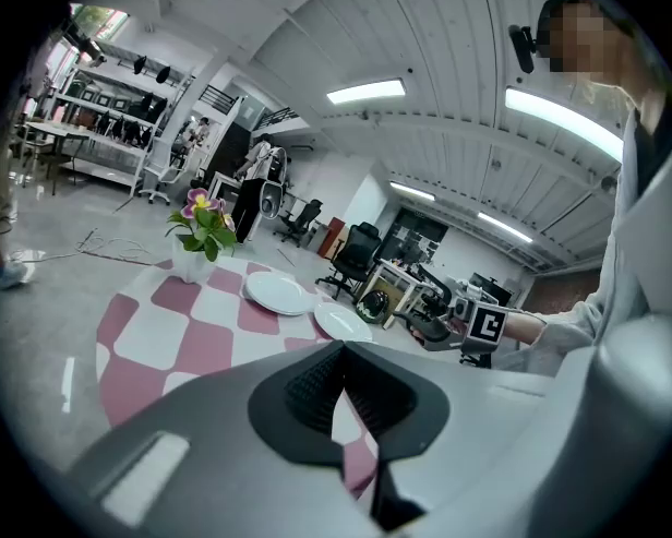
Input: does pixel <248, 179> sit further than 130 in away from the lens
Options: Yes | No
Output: No
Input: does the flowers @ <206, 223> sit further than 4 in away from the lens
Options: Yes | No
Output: Yes
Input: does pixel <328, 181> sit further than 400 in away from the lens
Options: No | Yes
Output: No
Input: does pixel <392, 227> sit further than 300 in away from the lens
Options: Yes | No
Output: No
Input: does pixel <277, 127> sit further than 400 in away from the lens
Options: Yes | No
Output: No
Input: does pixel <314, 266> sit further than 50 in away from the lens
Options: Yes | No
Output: Yes
